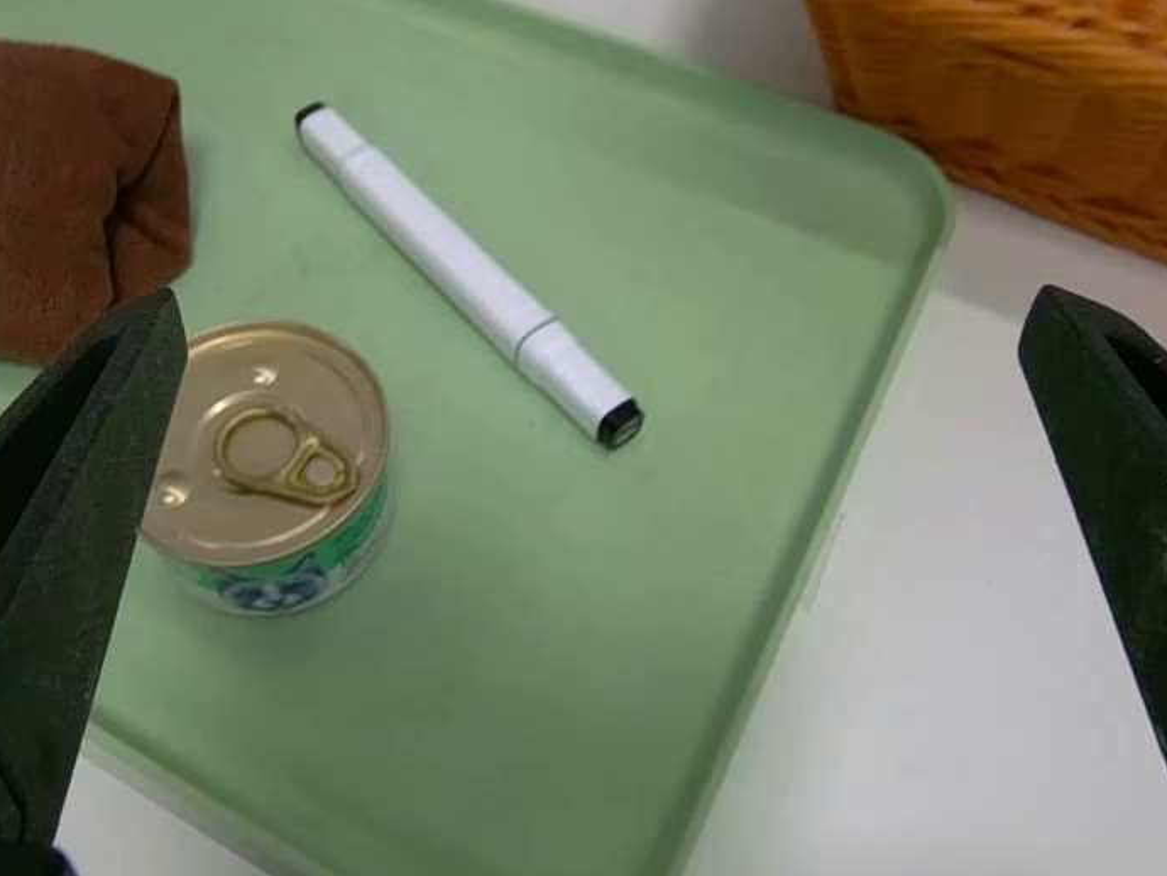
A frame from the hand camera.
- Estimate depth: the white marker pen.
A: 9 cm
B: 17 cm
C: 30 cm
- C: 30 cm
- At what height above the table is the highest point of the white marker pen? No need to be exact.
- 2 cm
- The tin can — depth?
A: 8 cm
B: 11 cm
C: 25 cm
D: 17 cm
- C: 25 cm
